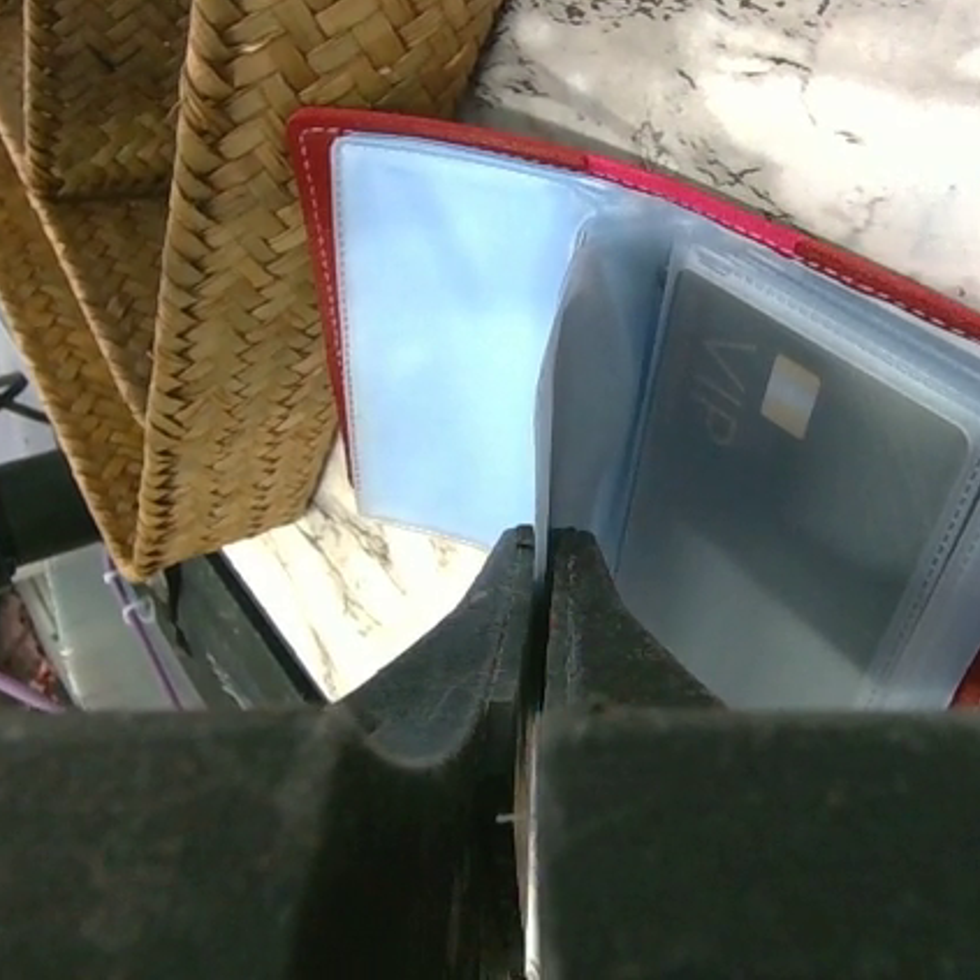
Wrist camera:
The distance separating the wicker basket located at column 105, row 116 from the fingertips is 19.1 cm.
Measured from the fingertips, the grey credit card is 4.1 cm away.
